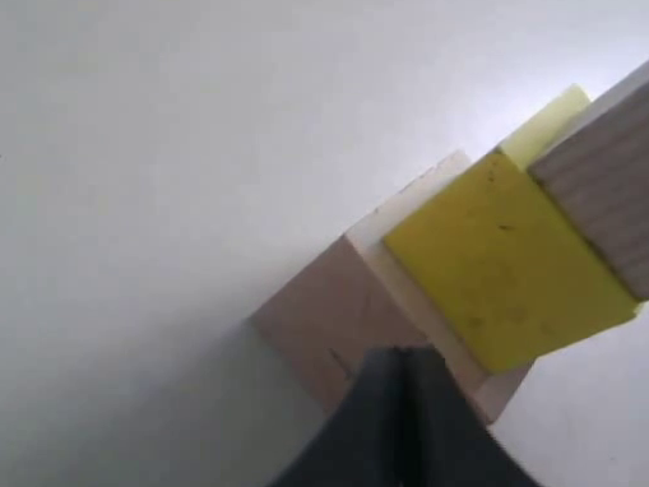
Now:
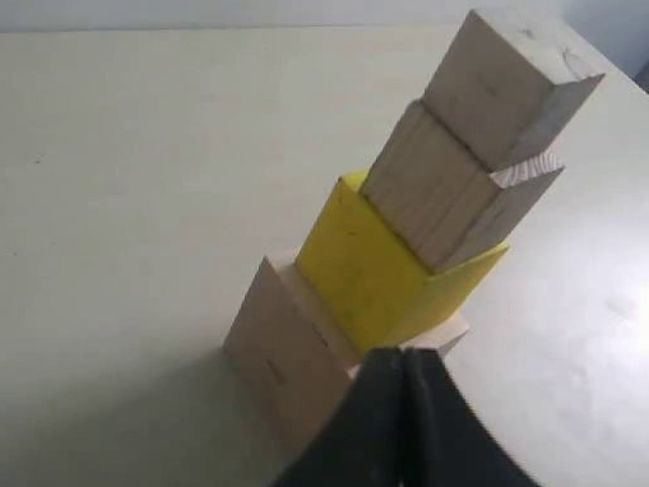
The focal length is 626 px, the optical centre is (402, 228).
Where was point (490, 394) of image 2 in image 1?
hidden
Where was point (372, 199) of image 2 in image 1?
[552, 187]
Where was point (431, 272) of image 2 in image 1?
[633, 299]
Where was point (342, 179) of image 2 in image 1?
[500, 148]
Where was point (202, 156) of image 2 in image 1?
[185, 22]
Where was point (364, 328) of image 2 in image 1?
[494, 343]
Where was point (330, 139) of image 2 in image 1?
out of view
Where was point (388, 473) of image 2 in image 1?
on the gripper
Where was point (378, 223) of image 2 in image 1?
[560, 224]
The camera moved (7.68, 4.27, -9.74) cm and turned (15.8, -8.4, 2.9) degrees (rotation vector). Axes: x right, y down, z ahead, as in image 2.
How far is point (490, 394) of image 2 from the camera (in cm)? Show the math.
Same point in image 1: hidden, so can't triangulate
Depth by eye ≈ 40.2 cm
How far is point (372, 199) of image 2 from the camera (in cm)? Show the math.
Same point in image 1: (552, 187)
Lens distortion: small
Without the rotation = (552, 187) rotated by (-15.8, 8.4, -2.9) degrees = (660, 354)
Shift in x = 660 − 372 = 288 px
Pixels from centre = 660 − 402 = 258 px
Depth = (focal length × move right − pixels from centre × move ahead) / shift = (626 × 7.68 − 258 × (-9.74)) / 288 = (4807.68 − (-2512.92)) / 288 = 7320.6 / 288 = 25.4 cm
